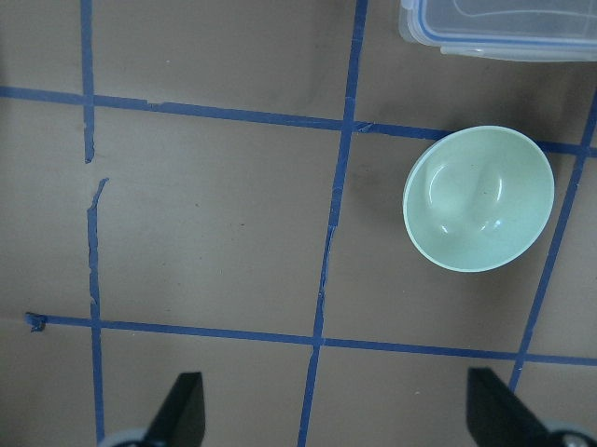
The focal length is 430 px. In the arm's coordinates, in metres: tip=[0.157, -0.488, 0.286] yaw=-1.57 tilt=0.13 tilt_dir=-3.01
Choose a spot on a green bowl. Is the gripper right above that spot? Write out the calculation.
Green bowl: at (478, 204)
Where the gripper would land: (307, 212)
Gap right in the image ≈ 0.172 m
Gap up in the image ≈ 0.006 m
Image right, in the arm's axes = (cos(yaw), sin(yaw)) = (cos(-1.57), sin(-1.57)) = (0.001, -1.000)
Image up, in the arm's axes = (-sin(yaw), cos(yaw)) = (1.000, 0.001)
Move = gap right * image right + gap up * image up = 0.172 * (0.001, -1.000) + 0.006 * (1.000, 0.001) = (0.006, -0.172) m
Goal = tip + move = (0.157, -0.488) + (0.006, -0.172) = (0.163, -0.660) m
Length of the move = sqrt(0.006^2 + (-0.172)^2) = 0.172 m
Lined up (within 0.02 m)? 0.172 >= 0.02, so no
